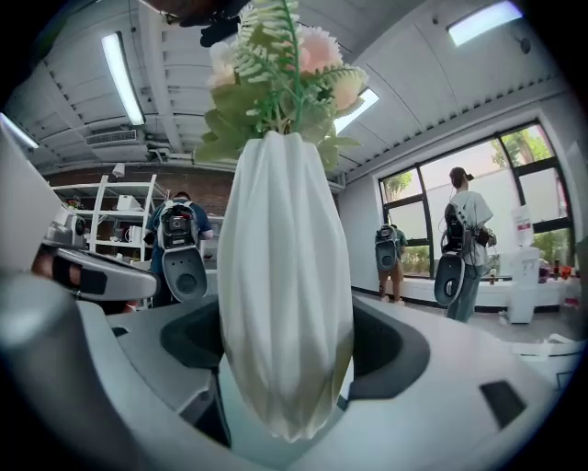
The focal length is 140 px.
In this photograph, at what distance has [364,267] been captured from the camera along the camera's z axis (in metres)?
2.916

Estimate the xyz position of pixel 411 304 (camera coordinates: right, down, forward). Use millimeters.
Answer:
(2021, 1252, 1801)

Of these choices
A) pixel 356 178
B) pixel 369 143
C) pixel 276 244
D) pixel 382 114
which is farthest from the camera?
pixel 356 178

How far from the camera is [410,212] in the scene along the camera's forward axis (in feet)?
7.528

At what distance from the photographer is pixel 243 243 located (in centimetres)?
7.6

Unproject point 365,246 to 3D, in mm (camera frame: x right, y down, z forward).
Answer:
(1627, 337, 2939)

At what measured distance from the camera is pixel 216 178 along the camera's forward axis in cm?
241.7

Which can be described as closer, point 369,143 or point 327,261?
point 327,261

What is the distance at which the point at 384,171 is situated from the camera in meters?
2.562

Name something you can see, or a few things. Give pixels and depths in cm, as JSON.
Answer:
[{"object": "white ribbed vase", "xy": [285, 275], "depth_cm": 7.7}]

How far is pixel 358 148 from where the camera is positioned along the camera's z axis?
238.7 cm

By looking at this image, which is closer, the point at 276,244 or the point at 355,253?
the point at 276,244

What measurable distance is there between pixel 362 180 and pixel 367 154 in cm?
68.7

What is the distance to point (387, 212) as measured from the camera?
108.09 inches

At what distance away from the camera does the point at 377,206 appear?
2725 mm

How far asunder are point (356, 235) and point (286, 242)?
344.0 centimetres

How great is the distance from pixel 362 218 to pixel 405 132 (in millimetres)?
1992

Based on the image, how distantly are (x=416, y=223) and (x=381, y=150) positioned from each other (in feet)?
5.304
